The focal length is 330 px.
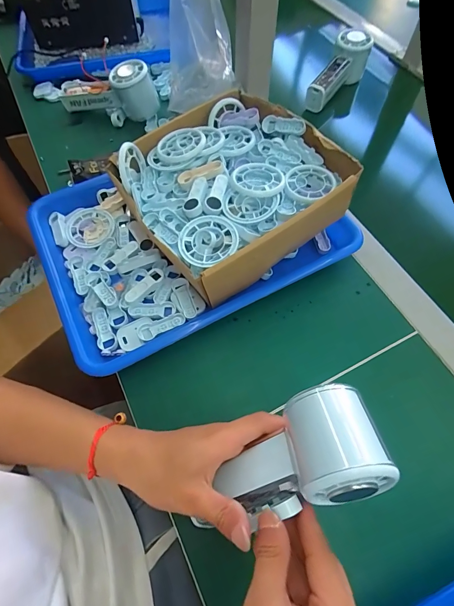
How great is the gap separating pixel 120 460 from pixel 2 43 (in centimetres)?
95.2

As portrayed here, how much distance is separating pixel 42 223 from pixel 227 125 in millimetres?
258

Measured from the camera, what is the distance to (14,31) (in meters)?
0.705

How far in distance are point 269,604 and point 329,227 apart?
340mm

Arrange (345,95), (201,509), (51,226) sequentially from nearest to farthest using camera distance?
(201,509) → (51,226) → (345,95)

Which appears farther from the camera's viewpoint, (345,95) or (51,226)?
(345,95)

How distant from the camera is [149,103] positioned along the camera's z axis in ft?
1.606

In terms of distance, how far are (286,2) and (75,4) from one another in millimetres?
643

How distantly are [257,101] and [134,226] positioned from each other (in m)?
0.207

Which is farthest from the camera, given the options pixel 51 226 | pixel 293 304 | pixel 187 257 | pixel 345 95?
pixel 345 95

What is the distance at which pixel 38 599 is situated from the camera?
0.718 ft

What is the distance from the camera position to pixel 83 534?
0.977ft

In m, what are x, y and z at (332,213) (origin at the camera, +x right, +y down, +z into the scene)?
(0.107, -0.091, 0.335)

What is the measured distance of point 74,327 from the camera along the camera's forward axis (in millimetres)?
339

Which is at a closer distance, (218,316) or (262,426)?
(262,426)

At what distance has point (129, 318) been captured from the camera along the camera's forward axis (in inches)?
14.05

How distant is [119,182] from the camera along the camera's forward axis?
35.6 centimetres

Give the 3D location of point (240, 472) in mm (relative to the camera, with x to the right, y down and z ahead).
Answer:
(10, 125, 243)

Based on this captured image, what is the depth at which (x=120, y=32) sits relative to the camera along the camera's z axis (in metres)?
0.594

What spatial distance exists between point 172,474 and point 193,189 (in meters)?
0.265

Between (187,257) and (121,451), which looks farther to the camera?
(187,257)

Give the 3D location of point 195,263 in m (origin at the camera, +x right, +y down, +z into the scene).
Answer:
(-0.030, -0.038, 0.315)

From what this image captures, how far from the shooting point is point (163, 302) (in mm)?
363
